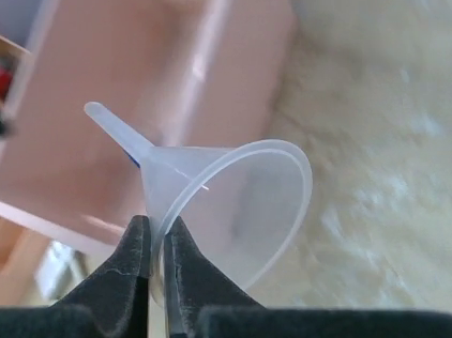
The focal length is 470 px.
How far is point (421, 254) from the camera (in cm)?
32.8
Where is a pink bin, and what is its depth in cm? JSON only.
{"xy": [165, 26], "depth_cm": 53.3}
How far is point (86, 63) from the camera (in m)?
0.484
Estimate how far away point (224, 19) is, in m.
0.314
